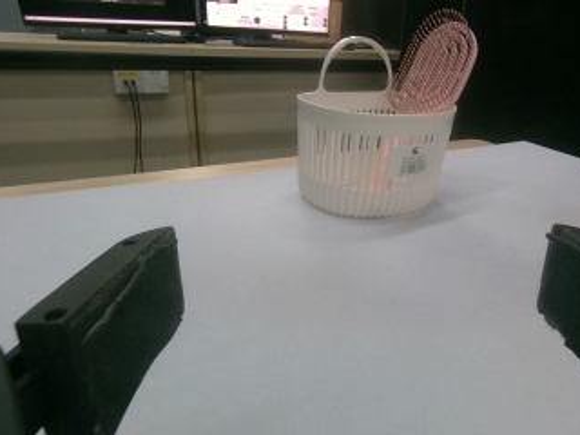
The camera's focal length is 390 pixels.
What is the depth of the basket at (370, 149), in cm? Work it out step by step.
Actual span: about 14.0 cm
Edges: (297, 113), (444, 148)
Span in pixels = sqrt((444 - 297)^2 + (148 - 113)^2) = 151 px
Distance from the camera = focal length * actual span / span in pixels = 390 * 14.0 / 151 = 36.2 cm
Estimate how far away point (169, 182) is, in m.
0.42
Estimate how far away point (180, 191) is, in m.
0.40
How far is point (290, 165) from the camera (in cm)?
57.1
